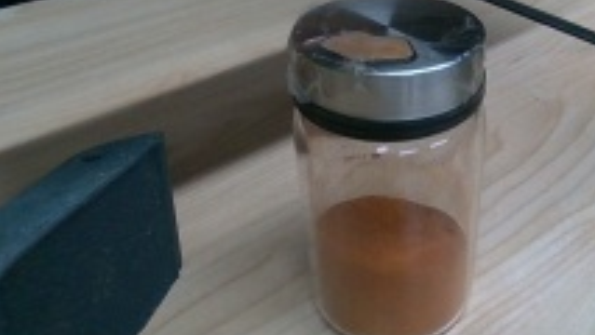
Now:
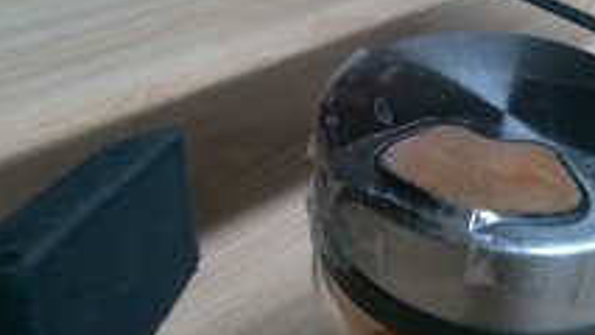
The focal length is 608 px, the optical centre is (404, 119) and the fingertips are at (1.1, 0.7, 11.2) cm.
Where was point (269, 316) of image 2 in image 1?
[275, 210]
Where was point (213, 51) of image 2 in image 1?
[231, 44]
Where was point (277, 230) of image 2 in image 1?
[280, 160]
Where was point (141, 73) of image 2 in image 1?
[174, 63]
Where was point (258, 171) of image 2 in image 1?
[266, 124]
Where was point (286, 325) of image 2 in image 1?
[286, 215]
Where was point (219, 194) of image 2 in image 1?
[237, 139]
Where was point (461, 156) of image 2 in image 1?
[359, 42]
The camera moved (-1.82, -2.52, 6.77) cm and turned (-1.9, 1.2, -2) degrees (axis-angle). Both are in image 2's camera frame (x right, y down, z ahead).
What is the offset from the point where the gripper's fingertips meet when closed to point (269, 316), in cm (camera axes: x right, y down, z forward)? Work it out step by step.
In image 1: (275, 210)
Lens distortion: small
Without the rotation = (275, 210) rotated by (1.9, -1.2, 2) degrees = (259, 185)
Parallax in y = 185 - 316 = -131 px
Pixels from centre = 185 - 119 = 66 px
Depth = (focal length * move down - pixels from centre * move ahead) / parallax = (608 * (-2.52) - 66 * 6.77) / (-131) = (-1532.16 - 446.82) / (-131) = -1978.98 / (-131) = 15.1 cm
Right of the camera = (x - centre x) * depth / focal length = (269 - 404) * 15.1 / 608 = -3.4 cm
Down from the camera = (y - centre y) * depth / focal length = (316 - 119) * 15.1 / 608 = 4.9 cm
Offset = (right, down, depth) - fingertips = (-3.4, 4.9, 15.1) - (1.1, 0.7, 11.2) = (-4.5, 4.2, 3.9) cm
Is that point where the fingertips would close? no
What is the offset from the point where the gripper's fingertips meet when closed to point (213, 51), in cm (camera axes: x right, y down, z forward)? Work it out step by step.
In image 1: (231, 44)
Lens distortion: small
Without the rotation = (231, 44) rotated by (1.9, -1.2, 2) degrees = (219, 17)
Parallax in y = 17 - 51 = -34 px
Pixels from centre = 17 - 119 = -102 px
Depth = (focal length * move down - pixels from centre * move ahead) / parallax = (608 * (-2.52) - (-102) * 6.77) / (-34) = (-1532.16 - (-690.54)) / (-34) = -841.62 / (-34) = 24.8 cm
Right of the camera = (x - centre x) * depth / focal length = (213 - 404) * 24.8 / 608 = -7.8 cm
Down from the camera = (y - centre y) * depth / focal length = (51 - 119) * 24.8 / 608 = -2.8 cm
Offset = (right, down, depth) - fingertips = (-7.8, -2.8, 24.8) - (1.1, 0.7, 11.2) = (-8.9, -3.5, 13.6) cm
Is that point where the fingertips would close? no
